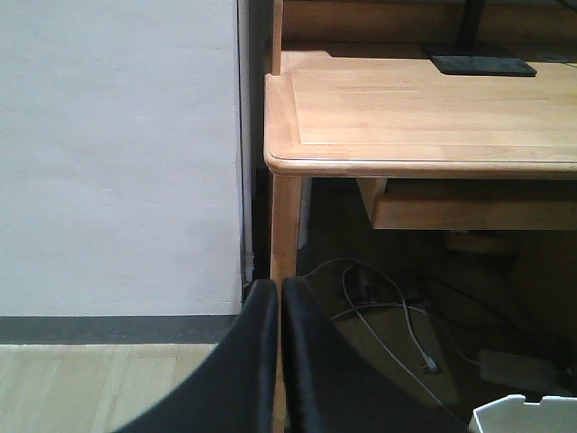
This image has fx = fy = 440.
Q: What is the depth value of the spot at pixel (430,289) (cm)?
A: About 139.2 centimetres
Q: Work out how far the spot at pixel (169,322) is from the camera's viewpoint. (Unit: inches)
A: About 44.3 inches
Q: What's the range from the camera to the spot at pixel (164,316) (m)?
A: About 1.116 metres
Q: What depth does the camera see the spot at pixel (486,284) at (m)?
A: About 1.413 metres
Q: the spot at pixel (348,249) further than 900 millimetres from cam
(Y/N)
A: Y
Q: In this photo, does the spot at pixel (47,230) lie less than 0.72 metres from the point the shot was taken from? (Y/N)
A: N
